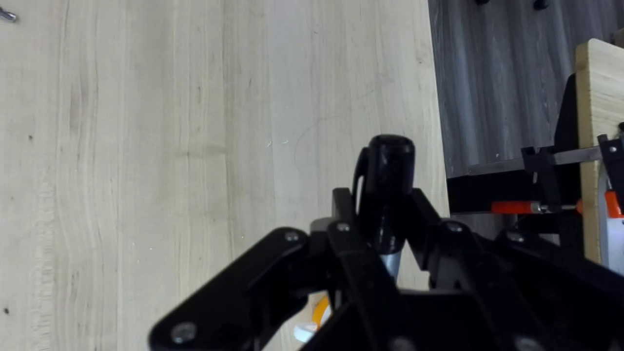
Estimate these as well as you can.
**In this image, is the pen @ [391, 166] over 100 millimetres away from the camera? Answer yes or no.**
Yes

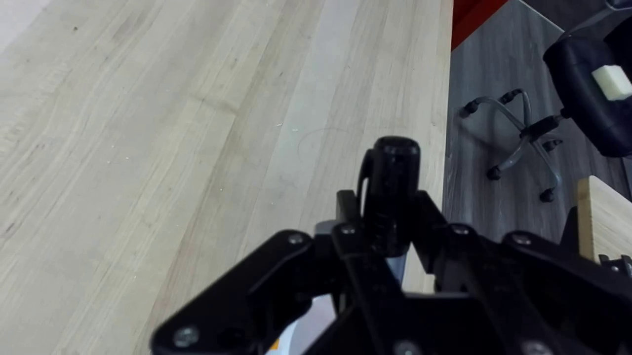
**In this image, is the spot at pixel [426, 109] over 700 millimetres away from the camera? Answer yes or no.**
No

